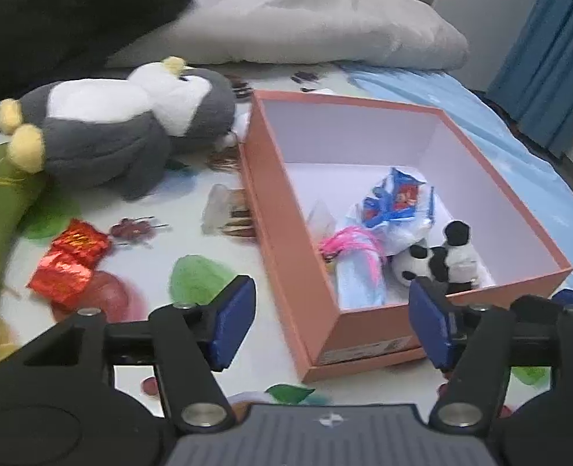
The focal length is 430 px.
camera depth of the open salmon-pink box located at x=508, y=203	518 millimetres
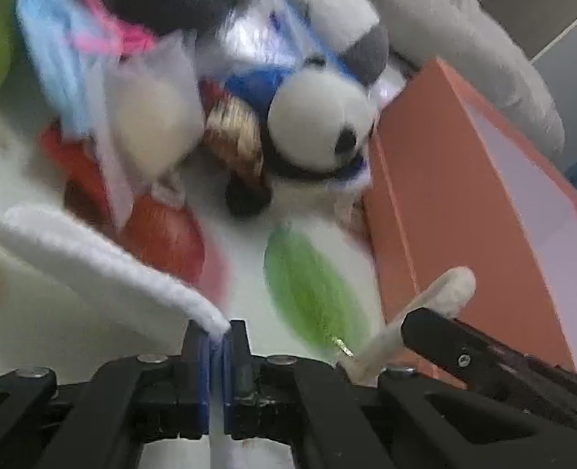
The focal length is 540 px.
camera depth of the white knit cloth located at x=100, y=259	162 millimetres
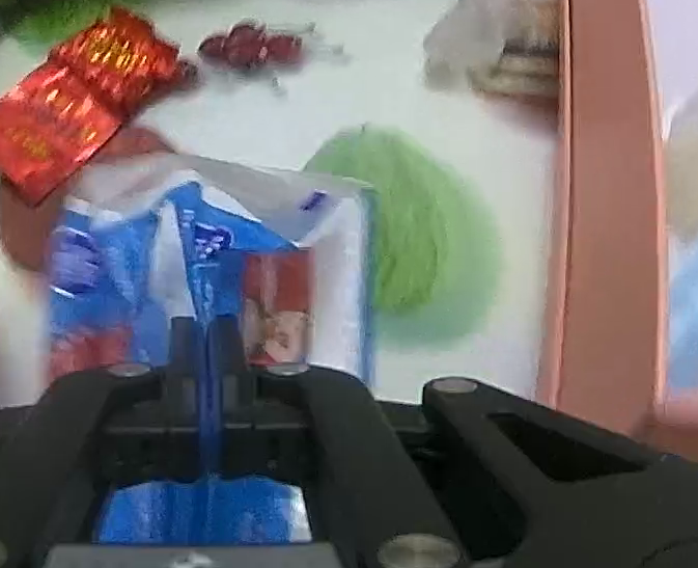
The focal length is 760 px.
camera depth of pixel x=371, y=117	342 millimetres
